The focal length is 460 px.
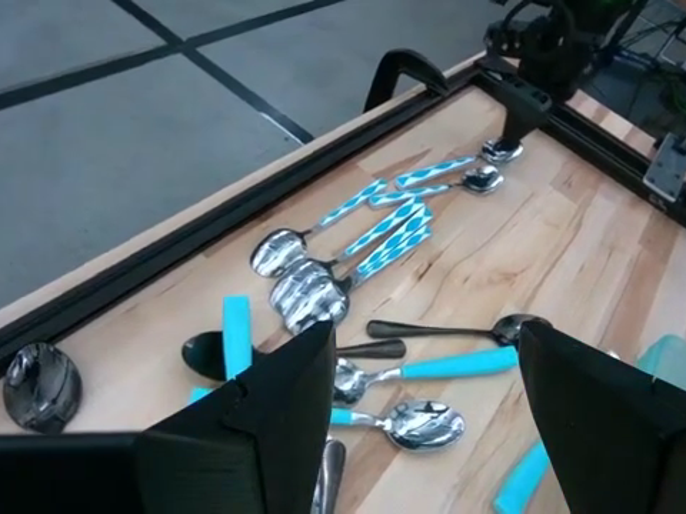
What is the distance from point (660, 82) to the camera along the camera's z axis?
8.135 feet

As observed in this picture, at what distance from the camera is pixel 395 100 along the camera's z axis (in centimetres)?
59.2

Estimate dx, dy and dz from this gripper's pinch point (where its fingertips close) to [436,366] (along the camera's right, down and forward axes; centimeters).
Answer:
(5.6, 6.9, 26.2)

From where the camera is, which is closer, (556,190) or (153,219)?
(556,190)

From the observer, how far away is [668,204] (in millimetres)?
591

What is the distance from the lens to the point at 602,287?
483mm

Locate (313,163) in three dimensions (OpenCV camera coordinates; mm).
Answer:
(-28, -95, 476)

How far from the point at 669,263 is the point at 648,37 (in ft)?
9.30

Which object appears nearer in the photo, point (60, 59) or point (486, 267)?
point (486, 267)

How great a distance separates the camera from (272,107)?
1886mm

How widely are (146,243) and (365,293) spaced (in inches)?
7.18

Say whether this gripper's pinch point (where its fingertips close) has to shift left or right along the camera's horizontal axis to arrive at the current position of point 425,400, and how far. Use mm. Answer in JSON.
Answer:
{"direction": "right", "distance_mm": 45}

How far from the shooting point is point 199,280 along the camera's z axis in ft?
1.26

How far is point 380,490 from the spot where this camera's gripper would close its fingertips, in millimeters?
249

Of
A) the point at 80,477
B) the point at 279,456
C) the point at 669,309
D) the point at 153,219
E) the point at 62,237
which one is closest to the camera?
the point at 80,477

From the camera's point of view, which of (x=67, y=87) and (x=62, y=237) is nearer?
(x=62, y=237)

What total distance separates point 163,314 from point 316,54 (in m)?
2.10

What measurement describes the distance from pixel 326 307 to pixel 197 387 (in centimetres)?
11.3

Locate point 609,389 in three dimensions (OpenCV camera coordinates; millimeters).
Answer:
(41, 20, 67)

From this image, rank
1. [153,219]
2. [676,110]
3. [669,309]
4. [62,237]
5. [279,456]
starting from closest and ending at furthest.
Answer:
[279,456] < [669,309] < [62,237] < [153,219] < [676,110]

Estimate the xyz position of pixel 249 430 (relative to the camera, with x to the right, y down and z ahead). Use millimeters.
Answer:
(-12, 22, 60)

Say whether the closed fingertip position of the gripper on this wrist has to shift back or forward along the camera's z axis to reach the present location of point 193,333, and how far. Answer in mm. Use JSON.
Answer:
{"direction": "forward", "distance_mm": 247}

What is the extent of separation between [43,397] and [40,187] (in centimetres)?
136.5

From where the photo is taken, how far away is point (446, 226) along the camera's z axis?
1.594 ft

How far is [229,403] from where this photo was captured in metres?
0.07

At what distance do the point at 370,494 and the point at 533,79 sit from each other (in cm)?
44.9

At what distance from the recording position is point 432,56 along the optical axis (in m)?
2.46
